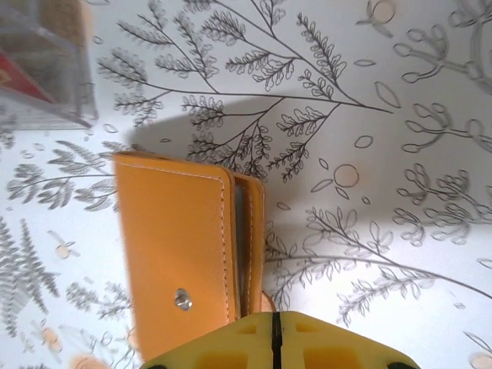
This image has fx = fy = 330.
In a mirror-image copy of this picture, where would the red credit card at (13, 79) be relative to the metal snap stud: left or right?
right
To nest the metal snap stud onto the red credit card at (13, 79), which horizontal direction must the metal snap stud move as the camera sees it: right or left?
left
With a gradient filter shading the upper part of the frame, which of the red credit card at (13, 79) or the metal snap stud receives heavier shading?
the red credit card
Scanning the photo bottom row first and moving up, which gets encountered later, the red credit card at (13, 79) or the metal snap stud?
the red credit card
